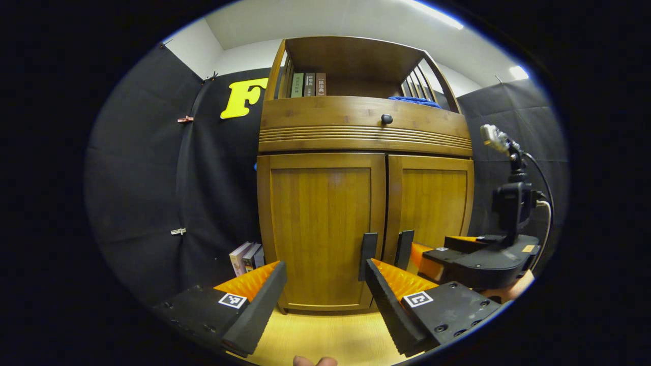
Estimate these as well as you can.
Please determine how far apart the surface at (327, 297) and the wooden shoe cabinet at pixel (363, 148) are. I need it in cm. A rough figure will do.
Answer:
approx 47 centimeters
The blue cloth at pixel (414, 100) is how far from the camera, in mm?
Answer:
Roughly 388 millimeters.
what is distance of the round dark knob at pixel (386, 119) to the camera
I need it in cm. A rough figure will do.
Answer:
31 centimeters, roughly.
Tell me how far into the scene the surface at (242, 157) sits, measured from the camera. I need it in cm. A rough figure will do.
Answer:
75 centimeters, roughly.
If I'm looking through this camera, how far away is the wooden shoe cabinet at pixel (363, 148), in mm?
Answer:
330 millimeters from the camera.
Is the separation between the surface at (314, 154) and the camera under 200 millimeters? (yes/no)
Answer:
no
